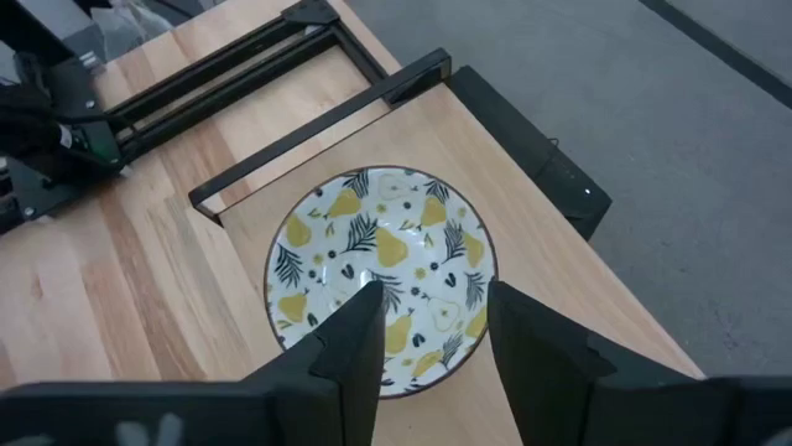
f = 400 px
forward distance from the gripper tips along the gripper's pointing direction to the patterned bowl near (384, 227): 140 millimeters
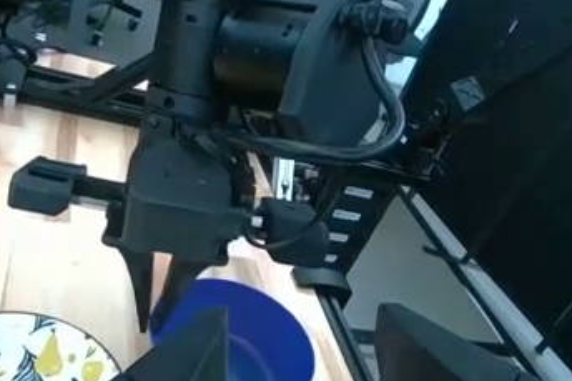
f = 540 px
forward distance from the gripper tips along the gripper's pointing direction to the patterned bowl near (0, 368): 173 millimeters
